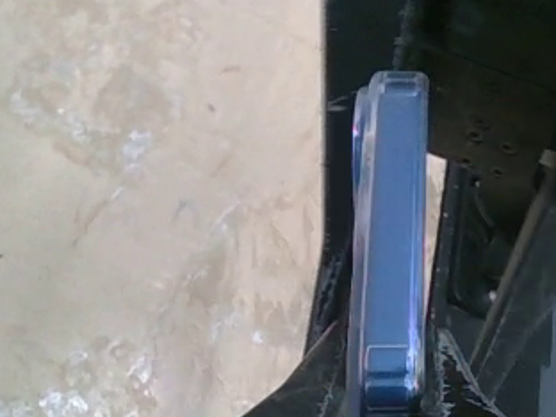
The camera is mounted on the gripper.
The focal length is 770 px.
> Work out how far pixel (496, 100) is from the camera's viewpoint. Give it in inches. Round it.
The camera is 7 inches from pixel (496, 100).
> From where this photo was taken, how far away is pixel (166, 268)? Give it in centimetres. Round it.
Around 44 centimetres.
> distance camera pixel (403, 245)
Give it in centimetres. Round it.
That's 11 centimetres.
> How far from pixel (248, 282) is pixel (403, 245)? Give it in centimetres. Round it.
~35 centimetres
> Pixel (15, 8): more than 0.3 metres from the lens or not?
yes
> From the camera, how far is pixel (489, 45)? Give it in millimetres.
168 millimetres from the camera.
